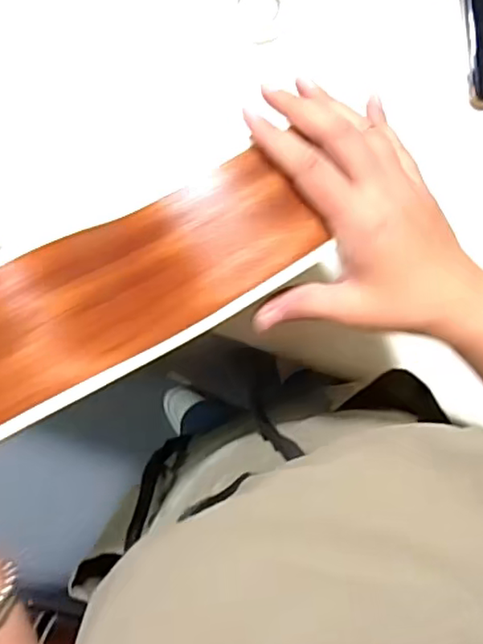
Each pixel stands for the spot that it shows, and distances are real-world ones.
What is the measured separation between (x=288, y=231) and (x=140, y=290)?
0.266ft

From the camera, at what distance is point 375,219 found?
0.29 metres

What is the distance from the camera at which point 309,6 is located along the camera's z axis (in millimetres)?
487

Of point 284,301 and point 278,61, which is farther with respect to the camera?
point 278,61

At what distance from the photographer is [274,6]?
1.585ft

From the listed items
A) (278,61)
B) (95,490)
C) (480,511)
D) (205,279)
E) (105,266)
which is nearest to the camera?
(480,511)

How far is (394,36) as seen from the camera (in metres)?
0.49

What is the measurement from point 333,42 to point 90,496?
95.1cm

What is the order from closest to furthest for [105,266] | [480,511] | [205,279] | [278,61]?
[480,511], [105,266], [205,279], [278,61]

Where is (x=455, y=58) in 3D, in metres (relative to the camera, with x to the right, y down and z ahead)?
(0.173, -0.214, 0.488)

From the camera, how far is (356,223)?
0.969 feet

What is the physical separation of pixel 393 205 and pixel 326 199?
34 mm

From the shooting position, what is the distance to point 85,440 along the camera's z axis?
118.3 cm

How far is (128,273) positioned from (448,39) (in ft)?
1.22

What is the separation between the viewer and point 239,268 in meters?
0.30

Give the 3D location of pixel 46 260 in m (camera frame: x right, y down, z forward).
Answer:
(-0.075, -0.024, 0.245)

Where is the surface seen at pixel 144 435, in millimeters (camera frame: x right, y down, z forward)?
(-187, 220, 1221)

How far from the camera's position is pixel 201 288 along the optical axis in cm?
28.9

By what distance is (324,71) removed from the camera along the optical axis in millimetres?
490

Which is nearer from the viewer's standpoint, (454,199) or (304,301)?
(304,301)

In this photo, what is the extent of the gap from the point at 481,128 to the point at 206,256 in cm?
32.0

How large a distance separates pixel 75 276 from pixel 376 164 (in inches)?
6.23

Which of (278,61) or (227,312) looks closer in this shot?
(227,312)
